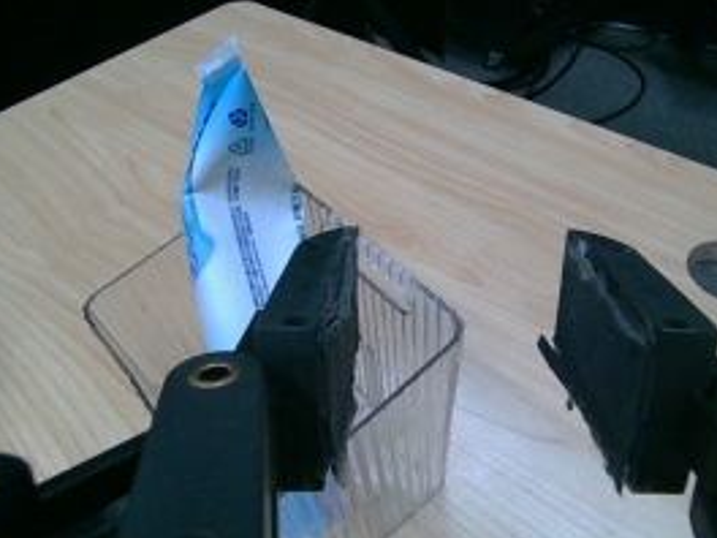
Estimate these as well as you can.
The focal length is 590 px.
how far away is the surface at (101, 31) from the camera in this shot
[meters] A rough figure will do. 0.85 m
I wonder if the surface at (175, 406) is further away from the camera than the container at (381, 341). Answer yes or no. No
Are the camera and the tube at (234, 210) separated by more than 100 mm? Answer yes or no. Yes
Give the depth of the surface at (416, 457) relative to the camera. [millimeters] 214 mm
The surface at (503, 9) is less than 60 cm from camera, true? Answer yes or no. No
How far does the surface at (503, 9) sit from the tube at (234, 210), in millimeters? 1452 mm
